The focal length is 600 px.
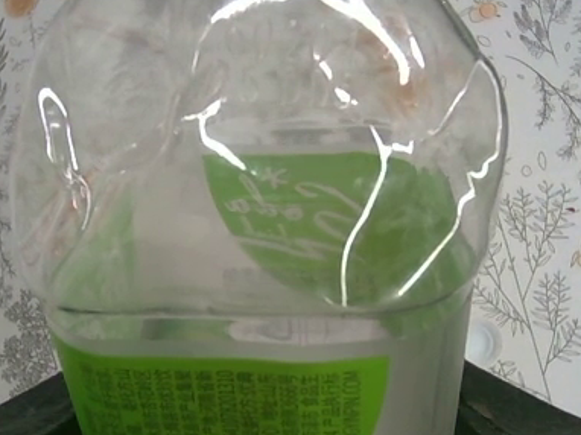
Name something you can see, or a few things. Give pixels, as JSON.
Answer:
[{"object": "green-labelled bottle", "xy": [254, 265]}]

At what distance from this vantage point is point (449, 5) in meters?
0.399

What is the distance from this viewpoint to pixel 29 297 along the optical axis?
0.416 metres

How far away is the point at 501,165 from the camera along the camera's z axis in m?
0.369

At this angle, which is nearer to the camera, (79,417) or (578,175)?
(79,417)

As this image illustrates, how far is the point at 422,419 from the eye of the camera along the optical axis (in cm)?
7.1

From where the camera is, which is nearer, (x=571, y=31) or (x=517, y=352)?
(x=517, y=352)

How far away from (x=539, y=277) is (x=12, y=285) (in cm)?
35.4

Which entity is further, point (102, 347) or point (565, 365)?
point (565, 365)

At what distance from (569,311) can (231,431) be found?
1.083 ft

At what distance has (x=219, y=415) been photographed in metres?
0.064

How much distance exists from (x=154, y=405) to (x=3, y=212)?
0.420 metres

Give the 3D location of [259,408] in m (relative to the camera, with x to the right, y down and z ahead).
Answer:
(-0.003, 0.021, 0.063)

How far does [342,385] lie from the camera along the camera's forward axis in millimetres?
63

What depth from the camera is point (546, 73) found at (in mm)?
379

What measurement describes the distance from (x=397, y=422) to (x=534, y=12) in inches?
15.12

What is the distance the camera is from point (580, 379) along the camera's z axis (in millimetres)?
337

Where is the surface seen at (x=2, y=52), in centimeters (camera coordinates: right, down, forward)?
(-22.6, -12.9, 46.6)
